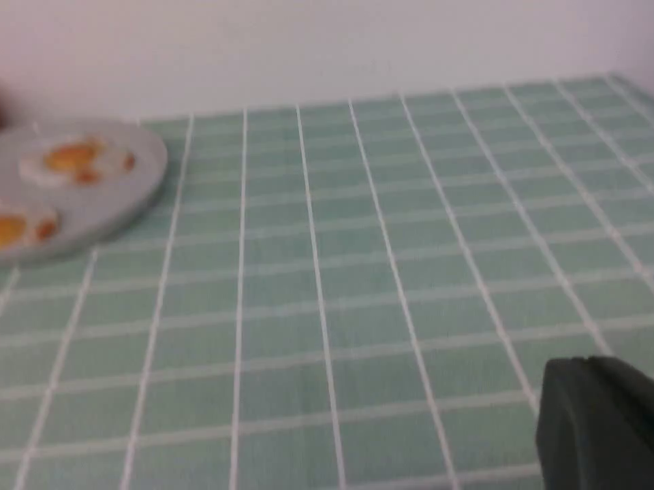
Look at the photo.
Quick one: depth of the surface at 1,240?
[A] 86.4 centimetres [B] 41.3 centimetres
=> [B]
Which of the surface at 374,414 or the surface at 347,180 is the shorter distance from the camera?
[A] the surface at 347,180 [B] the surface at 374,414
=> [B]
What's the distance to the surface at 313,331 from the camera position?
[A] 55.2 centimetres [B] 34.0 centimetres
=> [B]
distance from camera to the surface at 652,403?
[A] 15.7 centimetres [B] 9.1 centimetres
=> [B]
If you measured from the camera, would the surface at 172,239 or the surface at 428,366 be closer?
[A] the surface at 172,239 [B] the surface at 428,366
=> [B]
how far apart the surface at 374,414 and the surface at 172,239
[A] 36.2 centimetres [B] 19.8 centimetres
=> [B]
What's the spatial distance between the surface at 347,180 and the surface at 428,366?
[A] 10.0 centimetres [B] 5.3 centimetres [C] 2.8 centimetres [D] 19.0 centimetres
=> [D]
